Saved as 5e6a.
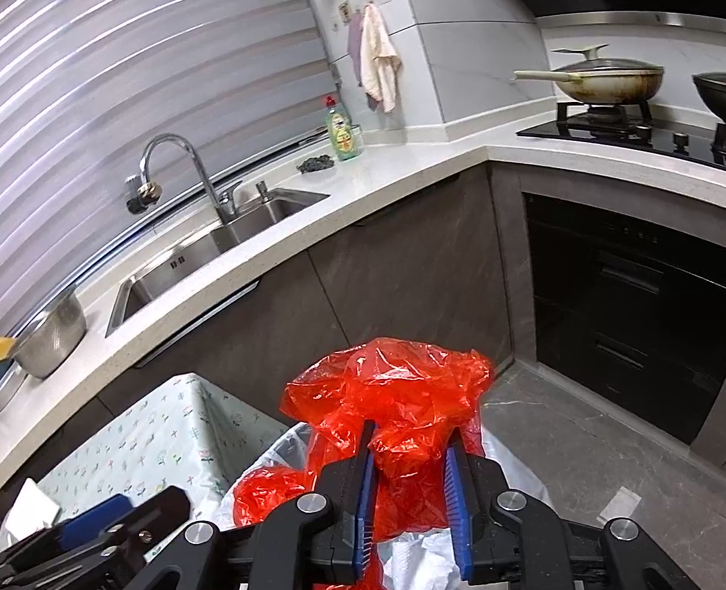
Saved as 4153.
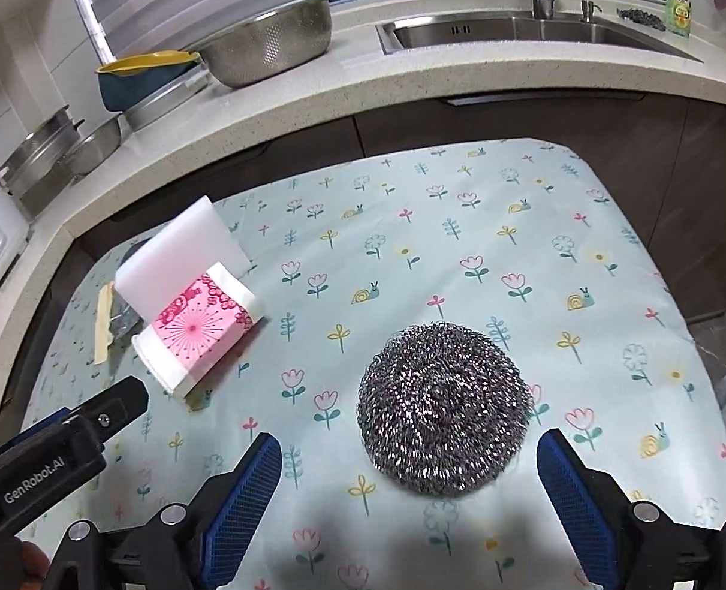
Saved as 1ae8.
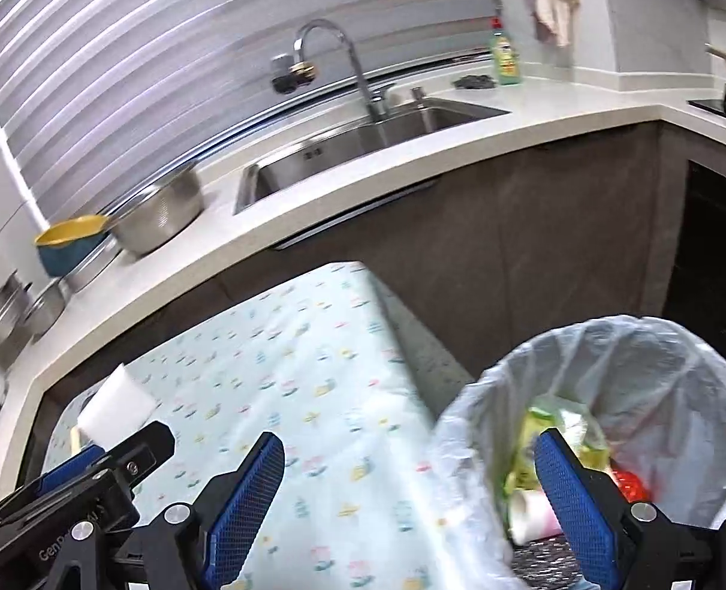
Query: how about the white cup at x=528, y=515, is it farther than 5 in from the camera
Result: yes
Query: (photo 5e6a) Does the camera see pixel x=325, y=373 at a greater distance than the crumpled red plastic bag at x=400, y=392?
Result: yes
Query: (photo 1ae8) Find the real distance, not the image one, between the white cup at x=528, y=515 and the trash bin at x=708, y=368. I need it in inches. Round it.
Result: 8 in
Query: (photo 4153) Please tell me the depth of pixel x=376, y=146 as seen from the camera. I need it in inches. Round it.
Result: 18 in
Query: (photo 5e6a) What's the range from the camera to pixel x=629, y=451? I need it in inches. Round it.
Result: 32 in
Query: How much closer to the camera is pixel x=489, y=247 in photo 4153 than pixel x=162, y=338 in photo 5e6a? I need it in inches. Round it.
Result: 14 in
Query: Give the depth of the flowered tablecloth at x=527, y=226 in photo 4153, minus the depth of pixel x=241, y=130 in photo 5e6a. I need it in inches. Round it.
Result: -35 in
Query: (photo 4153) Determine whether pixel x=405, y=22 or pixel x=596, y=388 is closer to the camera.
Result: pixel x=596, y=388
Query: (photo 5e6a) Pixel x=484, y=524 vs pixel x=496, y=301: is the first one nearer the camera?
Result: yes
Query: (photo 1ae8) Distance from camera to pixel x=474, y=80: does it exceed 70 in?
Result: no
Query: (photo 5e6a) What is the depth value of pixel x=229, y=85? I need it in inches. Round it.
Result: 41 in
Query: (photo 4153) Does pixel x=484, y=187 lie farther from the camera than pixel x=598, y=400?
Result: yes
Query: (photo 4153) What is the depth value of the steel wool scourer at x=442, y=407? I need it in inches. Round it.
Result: 6 in
